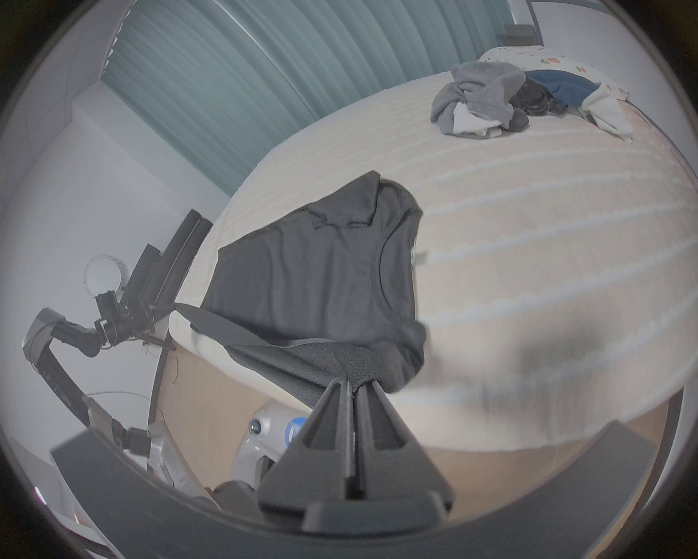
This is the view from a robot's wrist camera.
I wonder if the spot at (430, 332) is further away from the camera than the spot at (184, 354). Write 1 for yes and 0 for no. 0
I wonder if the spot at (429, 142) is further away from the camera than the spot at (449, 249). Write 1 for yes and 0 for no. 1
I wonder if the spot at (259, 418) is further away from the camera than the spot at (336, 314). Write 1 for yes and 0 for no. 1
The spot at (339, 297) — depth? The spot at (339, 297) sits about 261 millimeters away.
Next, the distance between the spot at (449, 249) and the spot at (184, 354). The distance is about 2195 millimeters.
